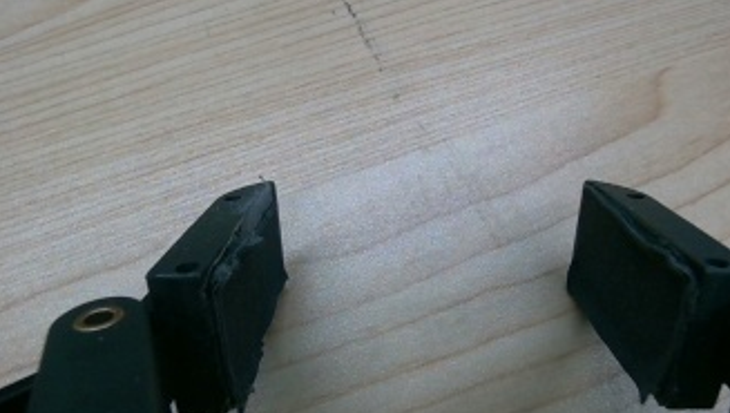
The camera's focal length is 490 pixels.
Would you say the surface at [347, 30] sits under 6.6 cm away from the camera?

No.

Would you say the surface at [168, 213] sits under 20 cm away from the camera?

Yes.

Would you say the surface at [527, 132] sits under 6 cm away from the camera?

No.

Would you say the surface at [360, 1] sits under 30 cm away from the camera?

Yes.

